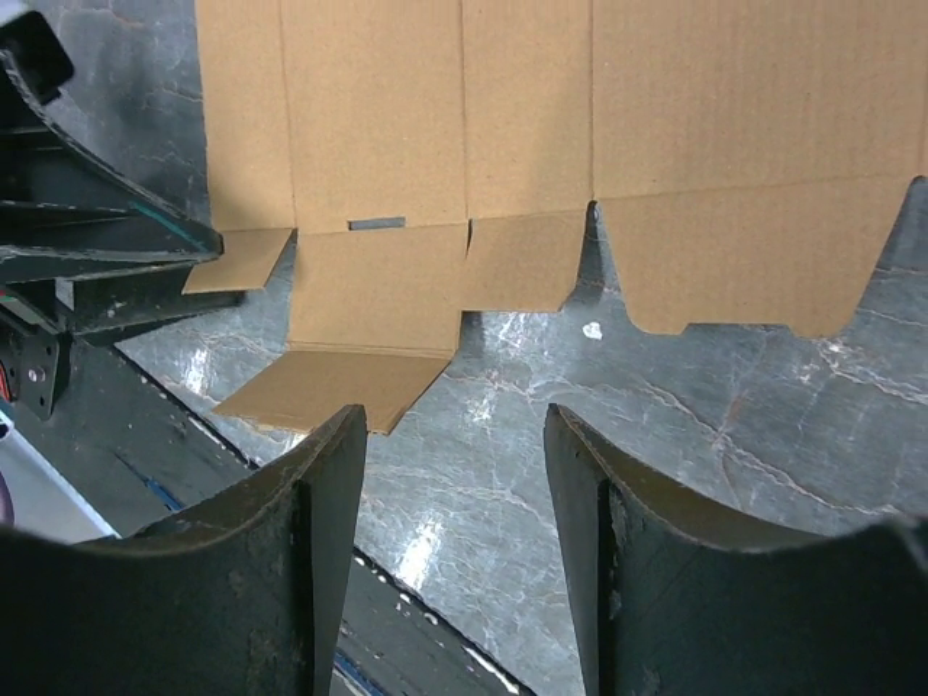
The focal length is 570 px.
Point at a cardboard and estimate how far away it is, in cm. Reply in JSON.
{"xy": [746, 138], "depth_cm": 17.3}
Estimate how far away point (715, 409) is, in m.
0.19
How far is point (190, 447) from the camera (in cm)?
32.7
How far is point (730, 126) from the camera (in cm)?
17.5
